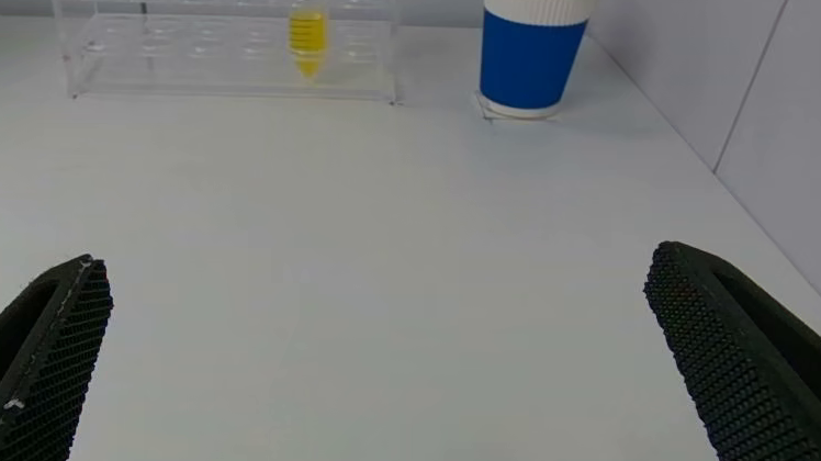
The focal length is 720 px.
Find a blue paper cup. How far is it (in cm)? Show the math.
Pixel: (535, 15)
Opposite edges: (483, 36), (579, 41)
Size in the image = √((579 - 483)² + (41 - 36)²) = 96 px
Physical size ≈ 6.2 cm
Distance from the camera = focal length × physical size / size in the image = 720 × 6.2 / 96 = 46.5 cm
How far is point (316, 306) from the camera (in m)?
0.33
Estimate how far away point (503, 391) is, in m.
0.29
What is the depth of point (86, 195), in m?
0.41
